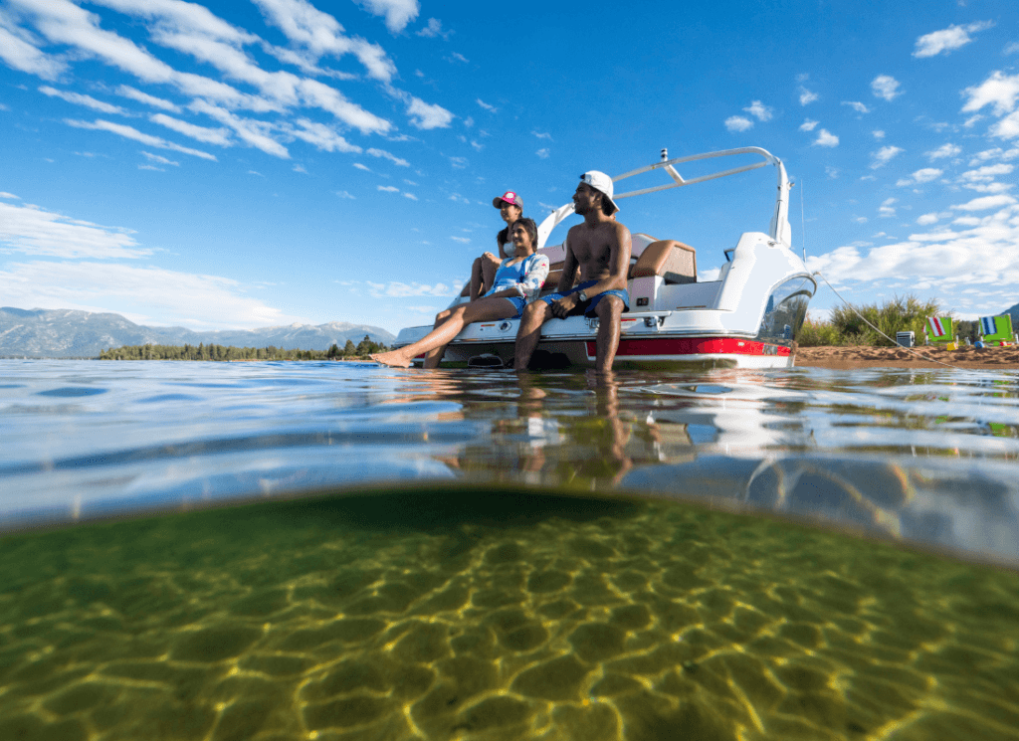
> how about the white boat at (672, 296), is it farther than 10 m from the camera
Reply YES or NO.
NO.
> For the log: distance between the shirtless man at (595, 274) and the white boat at (672, 296) in m?
~0.91 m
> Has the boat cushion at (668, 262) got more than 8 m of space between it and the camera? Reply YES or NO.
NO.
> Give me the depth of the shirtless man at (595, 274). In m, please.
4.20 m or so.
> The spot at (736, 291) is how far from the camera in m?
Estimated at 4.22 m.
